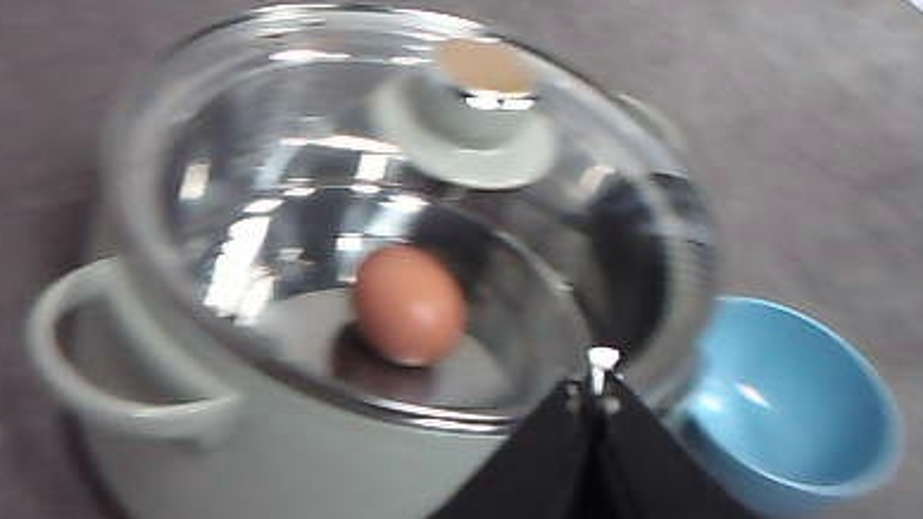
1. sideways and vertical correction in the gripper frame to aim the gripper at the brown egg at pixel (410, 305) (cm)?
The gripper should go 7.4 cm left and 12.9 cm down.
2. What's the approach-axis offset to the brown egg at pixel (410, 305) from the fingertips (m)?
Around 0.284 m to go.
